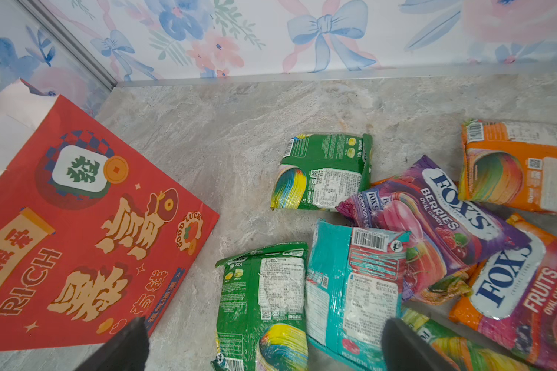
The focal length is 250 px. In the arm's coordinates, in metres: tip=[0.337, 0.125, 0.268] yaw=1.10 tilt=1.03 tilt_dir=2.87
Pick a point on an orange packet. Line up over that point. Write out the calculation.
Orange packet: at (533, 167)
Where the gripper would land: (324, 340)
Gap right in the image ≈ 0.253 m
Gap up in the image ≈ 0.156 m
Image right, in the arm's axes = (cos(yaw), sin(yaw)) = (cos(1.10), sin(1.10)) = (0.454, 0.891)
Image up, in the arm's axes = (-sin(yaw), cos(yaw)) = (-0.891, 0.454)
Move = gap right × image right + gap up × image up = 0.253 × (0.454, 0.891) + 0.156 × (-0.891, 0.454) = (-0.024, 0.296) m
Target = tip + move = (0.337, 0.125) + (-0.024, 0.296) = (0.313, 0.421) m
Distance to move = √((-0.024)² + 0.296²) = 0.297 m
Lined up to begin with (within 0.02 m)? 0.297 ≥ 0.02, so no
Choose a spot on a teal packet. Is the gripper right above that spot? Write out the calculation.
Teal packet: at (357, 258)
Where the gripper would land: (324, 340)
Gap right in the image ≈ 0.048 m
Gap up in the image ≈ 0.071 m
Image right, in the arm's axes = (cos(yaw), sin(yaw)) = (cos(1.10), sin(1.10)) = (0.454, 0.891)
Image up, in the arm's axes = (-sin(yaw), cos(yaw)) = (-0.891, 0.454)
Move = gap right × image right + gap up × image up = 0.048 × (0.454, 0.891) + 0.071 × (-0.891, 0.454) = (-0.041, 0.075) m
Target = tip + move = (0.337, 0.125) + (-0.041, 0.075) = (0.296, 0.200) m
Distance to move = √((-0.041)² + 0.075²) = 0.085 m
Lined up (within 0.02 m)? 0.085 ≥ 0.02, so no
